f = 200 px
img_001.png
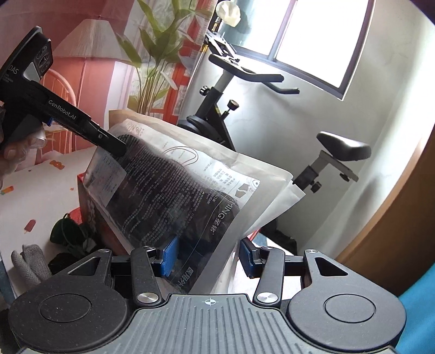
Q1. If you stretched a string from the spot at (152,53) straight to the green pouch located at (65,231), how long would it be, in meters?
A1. approx. 0.634 m

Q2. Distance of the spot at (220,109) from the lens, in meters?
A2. approx. 1.057 m

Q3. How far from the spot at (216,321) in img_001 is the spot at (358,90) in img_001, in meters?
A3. approx. 1.178 m

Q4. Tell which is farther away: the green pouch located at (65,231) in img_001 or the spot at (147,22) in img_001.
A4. the spot at (147,22) in img_001

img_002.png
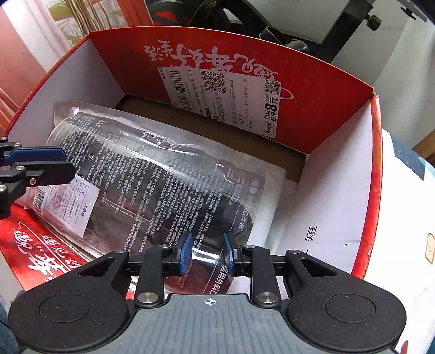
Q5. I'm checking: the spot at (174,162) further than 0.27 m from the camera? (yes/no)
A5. no

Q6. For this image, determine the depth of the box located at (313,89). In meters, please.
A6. approx. 0.130 m

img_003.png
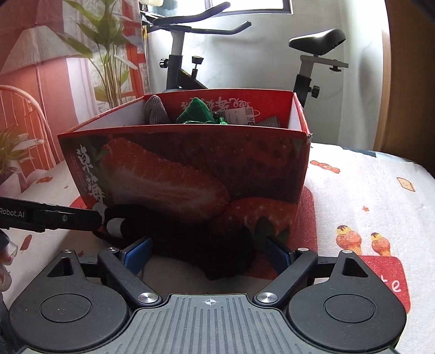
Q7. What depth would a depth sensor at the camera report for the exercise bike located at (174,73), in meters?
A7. approx. 0.841 m

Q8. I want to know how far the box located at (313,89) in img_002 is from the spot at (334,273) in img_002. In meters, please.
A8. approx. 0.134 m

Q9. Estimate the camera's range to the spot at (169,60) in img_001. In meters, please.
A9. approx. 0.663 m

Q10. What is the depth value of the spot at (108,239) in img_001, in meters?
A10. approx. 0.307 m

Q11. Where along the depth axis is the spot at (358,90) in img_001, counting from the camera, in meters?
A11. approx. 0.737 m

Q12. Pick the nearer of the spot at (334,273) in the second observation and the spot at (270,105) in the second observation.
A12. the spot at (334,273) in the second observation

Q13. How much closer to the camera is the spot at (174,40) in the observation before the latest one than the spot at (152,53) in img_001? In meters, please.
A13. 0.441 m

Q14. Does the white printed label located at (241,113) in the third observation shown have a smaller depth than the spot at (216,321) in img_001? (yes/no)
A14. no

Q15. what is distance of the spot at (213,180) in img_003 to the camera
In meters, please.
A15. approx. 0.168 m

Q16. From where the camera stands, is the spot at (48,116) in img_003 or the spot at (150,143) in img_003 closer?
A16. the spot at (150,143) in img_003

